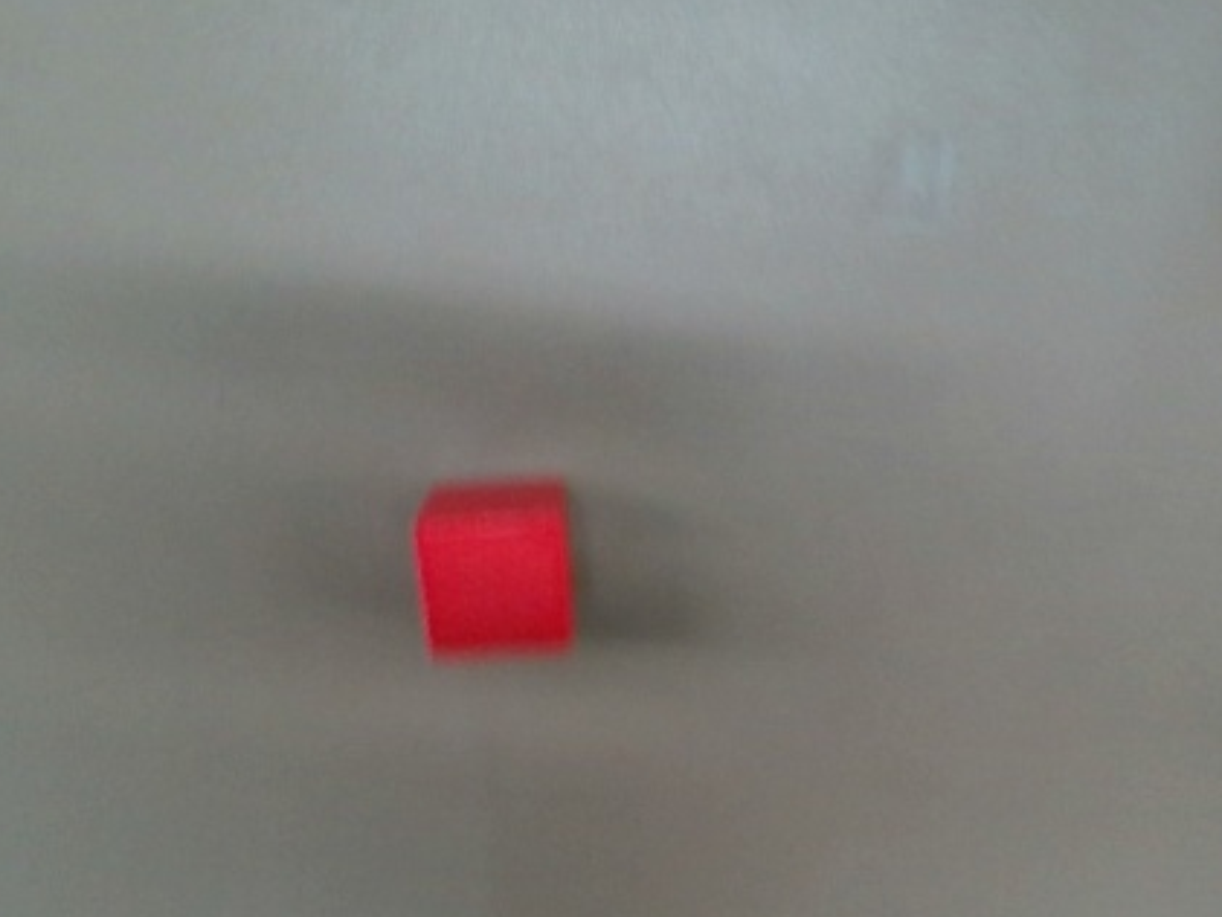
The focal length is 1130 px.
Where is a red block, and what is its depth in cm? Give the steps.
Location: (491, 538)
Endpoints: (489, 484), (498, 652)
Size in pixels = √((498 - 489)² + (652 - 484)²) = 168 px
Real size ≈ 5.9 cm
Distance from the camera = focal length × real size / size in pixels = 1130 × 5.9 / 168 = 39.7 cm
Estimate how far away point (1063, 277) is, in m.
0.39
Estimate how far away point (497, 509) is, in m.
0.38
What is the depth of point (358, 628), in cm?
42.7
